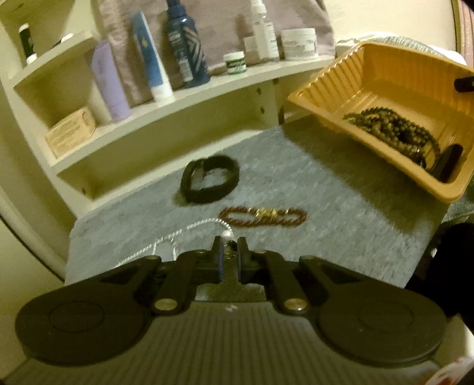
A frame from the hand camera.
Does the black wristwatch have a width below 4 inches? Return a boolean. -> true
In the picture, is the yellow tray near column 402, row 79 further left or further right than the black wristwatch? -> right
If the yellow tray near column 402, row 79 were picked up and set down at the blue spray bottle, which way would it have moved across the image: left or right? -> left
